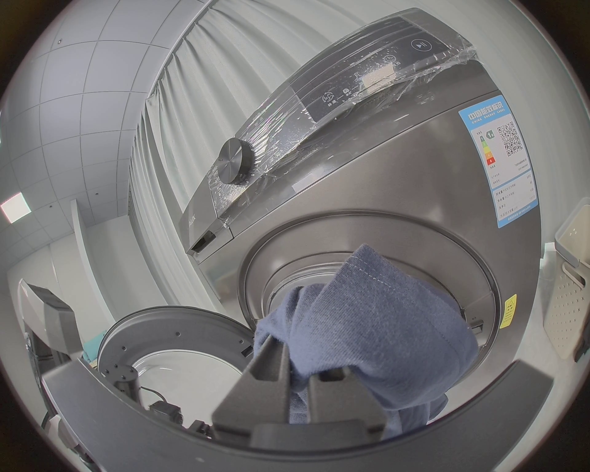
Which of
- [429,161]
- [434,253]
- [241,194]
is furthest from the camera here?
[241,194]

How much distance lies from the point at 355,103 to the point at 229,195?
188 millimetres

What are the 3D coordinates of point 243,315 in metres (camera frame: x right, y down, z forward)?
(-0.124, 0.189, 0.340)

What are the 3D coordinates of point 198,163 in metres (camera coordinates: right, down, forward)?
(-0.646, -0.478, 0.906)

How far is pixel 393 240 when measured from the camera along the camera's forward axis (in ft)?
0.483

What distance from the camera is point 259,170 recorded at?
17.5 cm

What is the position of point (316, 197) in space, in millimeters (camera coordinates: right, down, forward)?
(21, -39, 163)

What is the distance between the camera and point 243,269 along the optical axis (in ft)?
0.905

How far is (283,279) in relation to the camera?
0.242 m

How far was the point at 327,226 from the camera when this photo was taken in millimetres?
176

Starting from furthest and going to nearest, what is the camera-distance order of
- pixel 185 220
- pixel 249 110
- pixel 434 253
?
pixel 249 110 > pixel 185 220 > pixel 434 253

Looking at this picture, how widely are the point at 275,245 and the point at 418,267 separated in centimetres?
18.1

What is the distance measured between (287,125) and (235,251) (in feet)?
0.672

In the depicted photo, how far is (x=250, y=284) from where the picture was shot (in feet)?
0.958

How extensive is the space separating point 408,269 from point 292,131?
19.2 cm

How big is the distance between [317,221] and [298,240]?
0.039 m

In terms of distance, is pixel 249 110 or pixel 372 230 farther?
pixel 249 110

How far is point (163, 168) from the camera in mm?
1062

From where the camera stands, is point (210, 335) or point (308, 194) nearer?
point (308, 194)

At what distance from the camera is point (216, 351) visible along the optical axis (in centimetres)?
26.1

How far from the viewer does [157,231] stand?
1.334 metres

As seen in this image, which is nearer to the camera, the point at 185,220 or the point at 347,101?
the point at 347,101

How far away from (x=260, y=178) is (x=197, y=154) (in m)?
1.055
